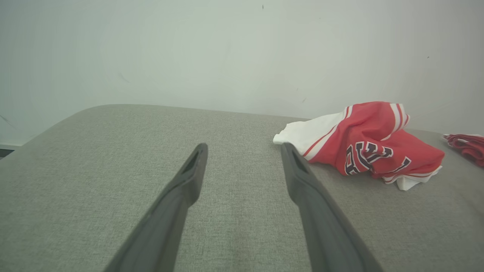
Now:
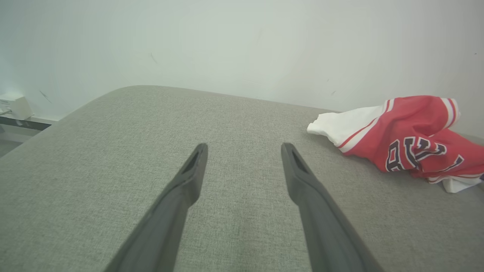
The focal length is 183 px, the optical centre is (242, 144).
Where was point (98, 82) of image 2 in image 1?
[64, 103]
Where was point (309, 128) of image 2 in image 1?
[275, 139]
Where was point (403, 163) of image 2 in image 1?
[357, 166]
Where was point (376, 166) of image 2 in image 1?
[337, 170]
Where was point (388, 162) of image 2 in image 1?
[346, 166]
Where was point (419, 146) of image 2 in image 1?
[367, 150]
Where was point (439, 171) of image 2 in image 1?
[390, 172]
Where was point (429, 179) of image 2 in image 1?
[385, 179]
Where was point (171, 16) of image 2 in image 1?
[137, 35]
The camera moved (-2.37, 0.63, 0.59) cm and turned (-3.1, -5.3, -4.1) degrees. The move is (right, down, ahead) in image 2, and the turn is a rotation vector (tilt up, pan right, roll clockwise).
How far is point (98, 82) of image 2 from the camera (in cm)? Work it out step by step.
Same point in image 1: (64, 103)
Lens distortion: too large to triangulate
Estimated depth ≈ 61.4 cm
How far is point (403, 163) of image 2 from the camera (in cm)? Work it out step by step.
Same point in image 1: (357, 166)
Lens distortion: too large to triangulate
Estimated depth ≈ 21.3 cm
